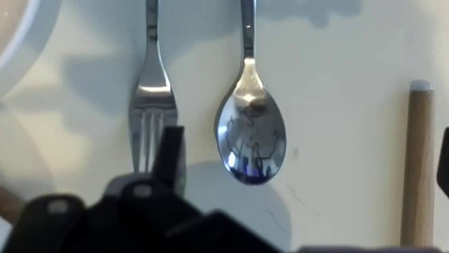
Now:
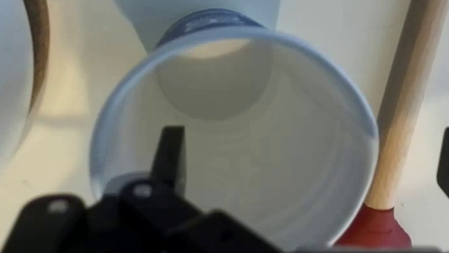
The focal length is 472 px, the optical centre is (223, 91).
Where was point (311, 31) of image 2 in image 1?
out of view
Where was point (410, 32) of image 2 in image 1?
out of view
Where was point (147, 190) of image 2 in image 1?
on the gripper
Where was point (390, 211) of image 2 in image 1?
out of view
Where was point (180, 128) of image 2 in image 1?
on the gripper
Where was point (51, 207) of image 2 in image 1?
on the gripper
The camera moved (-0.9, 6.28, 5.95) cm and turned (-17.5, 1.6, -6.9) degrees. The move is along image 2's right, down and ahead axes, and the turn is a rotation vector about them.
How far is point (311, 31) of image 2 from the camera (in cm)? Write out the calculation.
Match in image 1: out of view, so can't triangulate
Estimated depth ≈ 25.0 cm
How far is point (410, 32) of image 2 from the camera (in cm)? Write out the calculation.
Match in image 1: out of view, so can't triangulate
Estimated depth ≈ 25.2 cm
